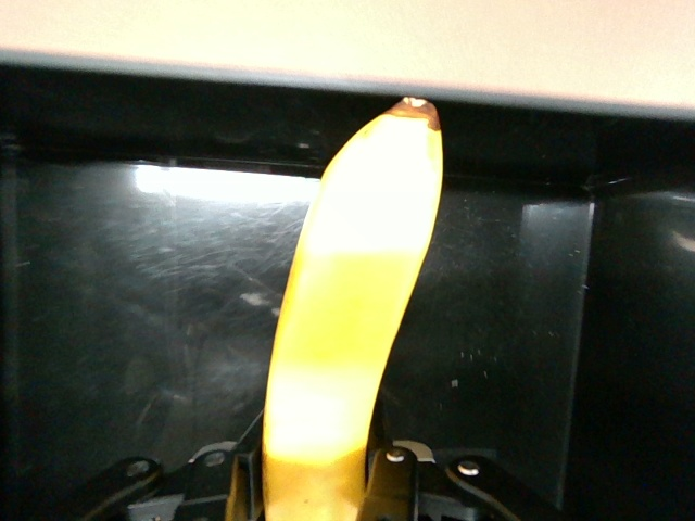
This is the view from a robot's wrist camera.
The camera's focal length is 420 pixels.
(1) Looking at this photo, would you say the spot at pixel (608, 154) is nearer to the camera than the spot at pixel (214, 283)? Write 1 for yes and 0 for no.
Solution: 1
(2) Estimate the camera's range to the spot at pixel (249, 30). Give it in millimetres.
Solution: 205 mm
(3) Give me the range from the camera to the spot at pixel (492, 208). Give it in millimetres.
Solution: 218 mm
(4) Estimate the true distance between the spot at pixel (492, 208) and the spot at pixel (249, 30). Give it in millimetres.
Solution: 151 mm
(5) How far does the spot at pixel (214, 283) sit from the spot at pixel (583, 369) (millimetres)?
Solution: 201 mm
